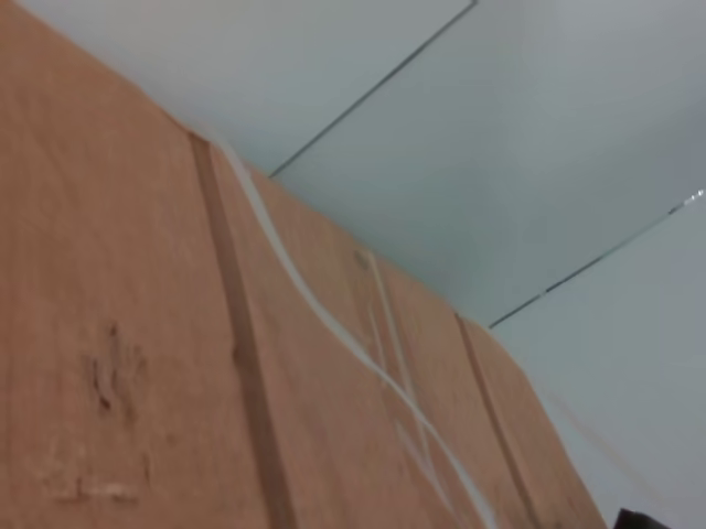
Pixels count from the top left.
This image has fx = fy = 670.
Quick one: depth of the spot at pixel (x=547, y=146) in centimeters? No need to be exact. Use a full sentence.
The camera's distance to the spot at pixel (x=547, y=146) comes out to 62 centimetres.

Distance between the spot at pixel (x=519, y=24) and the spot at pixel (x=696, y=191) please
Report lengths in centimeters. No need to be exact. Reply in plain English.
Straight-line distance, the spot at pixel (x=519, y=24) to the spot at pixel (x=696, y=191): 37 centimetres.

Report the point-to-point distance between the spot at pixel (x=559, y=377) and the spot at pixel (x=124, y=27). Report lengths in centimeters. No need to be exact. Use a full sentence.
A straight line from the spot at pixel (x=559, y=377) to the spot at pixel (x=124, y=27) would be 62 centimetres long.

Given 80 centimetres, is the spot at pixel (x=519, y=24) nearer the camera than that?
Yep.

